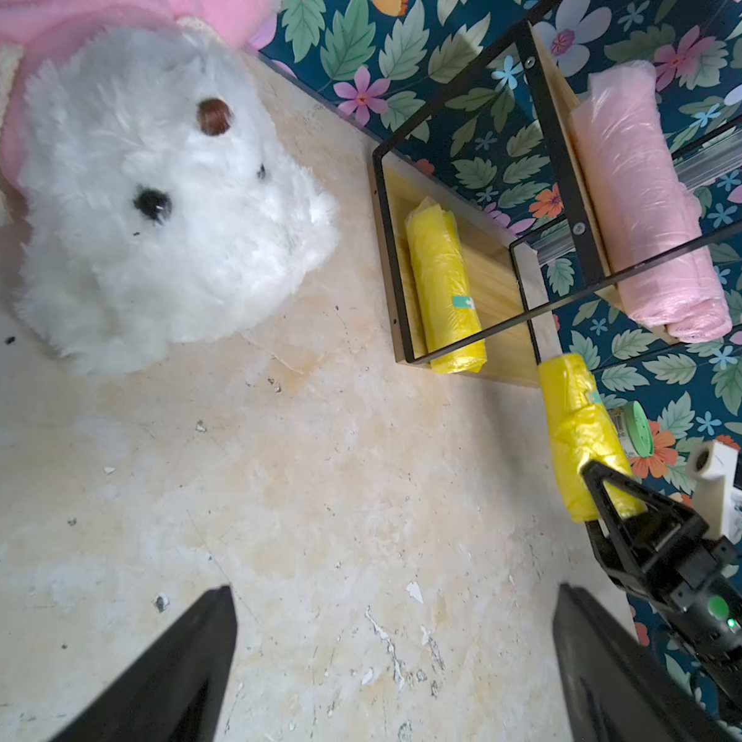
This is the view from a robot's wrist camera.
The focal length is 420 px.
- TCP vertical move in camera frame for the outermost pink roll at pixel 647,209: Up
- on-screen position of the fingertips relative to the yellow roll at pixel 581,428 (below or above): Below
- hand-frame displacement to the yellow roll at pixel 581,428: 5.8 in right, then 4.1 in down, then 8.8 in forward
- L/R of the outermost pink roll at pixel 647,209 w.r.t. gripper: Right
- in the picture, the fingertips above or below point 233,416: Below
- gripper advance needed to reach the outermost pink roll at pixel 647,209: 8.5 in
